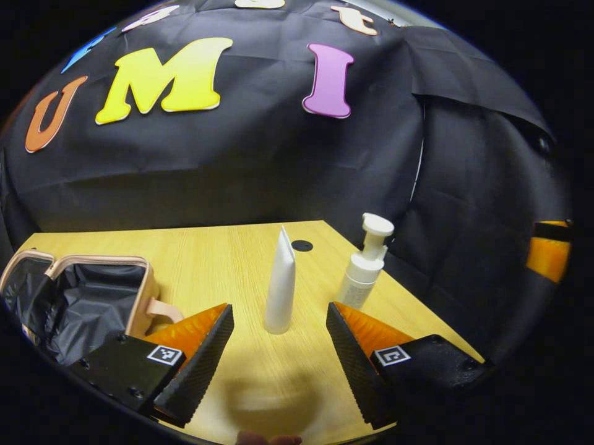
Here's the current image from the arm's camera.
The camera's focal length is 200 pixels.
(1) farther from camera: the spot at 406,178 than the spot at 321,306?
Solution: yes
(2) How far away does the spot at 445,268 sit from the point where this was shot, in meters? Roughly is fine. Tell me briefly.
Solution: From the viewpoint of this photo, the spot at 445,268 is 0.52 m away.
(3) does the spot at 261,356 exceed 0.43 m in distance from the camera
Solution: no
(4) What's the distance from my viewpoint to the spot at 296,133, in meters? Roughly is fine. Tell me briefly.
Solution: The spot at 296,133 is at a depth of 0.45 m.
(5) is the spot at 338,325 further away than 0.06 m from cam
Solution: yes
(6) How far does the spot at 355,161 lie from the point of view of this shot, in meters? Roughly is fine. Tell me briefly.
Solution: The range from the camera to the spot at 355,161 is 0.55 m.
